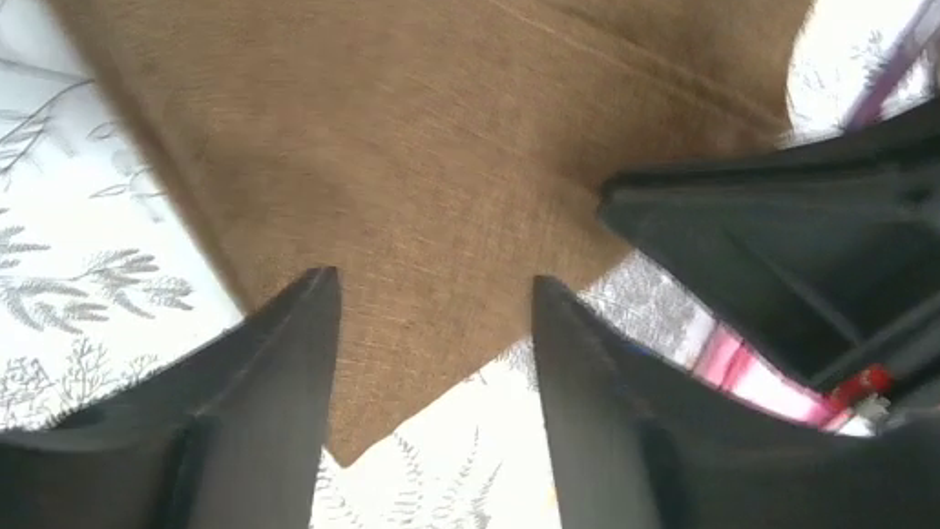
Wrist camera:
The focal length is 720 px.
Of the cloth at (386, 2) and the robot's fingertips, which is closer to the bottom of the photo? the robot's fingertips
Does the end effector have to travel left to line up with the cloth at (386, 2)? yes
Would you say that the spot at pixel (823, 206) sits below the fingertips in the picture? no
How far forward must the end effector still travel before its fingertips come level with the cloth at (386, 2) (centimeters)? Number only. 8.9
